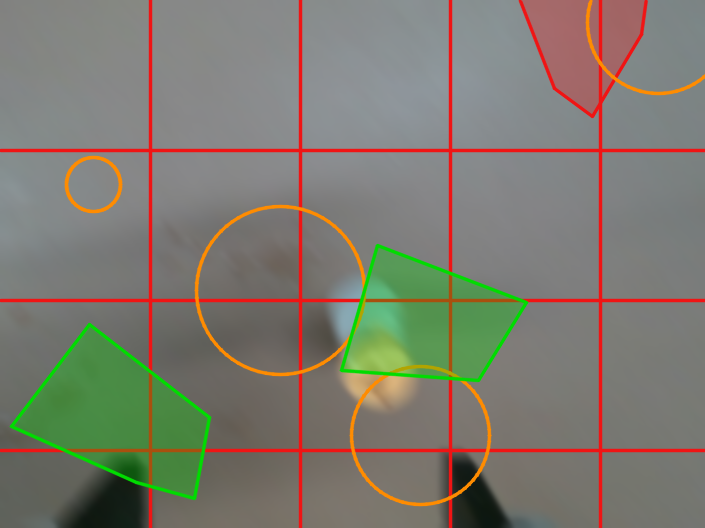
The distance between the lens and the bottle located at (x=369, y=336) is 15.5 in.
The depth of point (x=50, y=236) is 20.1 in.
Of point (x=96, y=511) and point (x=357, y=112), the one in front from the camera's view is point (x=96, y=511).
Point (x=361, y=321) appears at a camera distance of 17.1 in.
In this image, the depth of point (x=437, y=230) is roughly 20.7 in.
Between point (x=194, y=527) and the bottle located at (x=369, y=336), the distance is 15.2 in.
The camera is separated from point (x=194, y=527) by 23.3 in.
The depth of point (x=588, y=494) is 23.7 in.
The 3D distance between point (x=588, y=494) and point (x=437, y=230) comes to 14.6 in.
